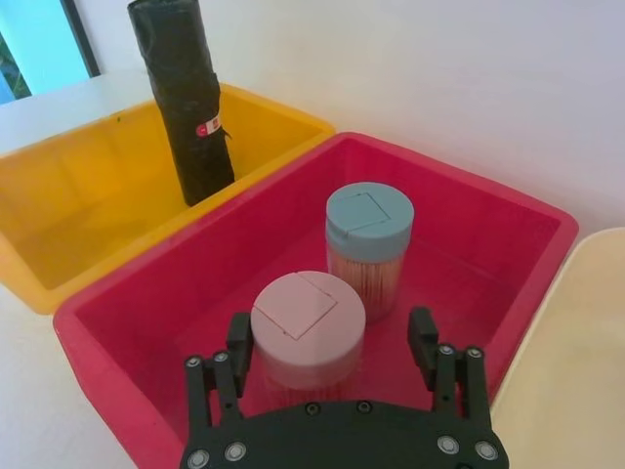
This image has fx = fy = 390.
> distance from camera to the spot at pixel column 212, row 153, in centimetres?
It's roughly 31.8cm from the lens.
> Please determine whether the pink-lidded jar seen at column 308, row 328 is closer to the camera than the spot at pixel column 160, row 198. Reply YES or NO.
YES
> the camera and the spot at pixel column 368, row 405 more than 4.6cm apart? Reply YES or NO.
YES
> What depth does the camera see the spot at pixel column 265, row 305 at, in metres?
That's 0.172m.
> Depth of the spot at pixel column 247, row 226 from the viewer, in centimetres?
It's about 26.0cm away.
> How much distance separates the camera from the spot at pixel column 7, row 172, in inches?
It's roughly 11.6in from the lens.
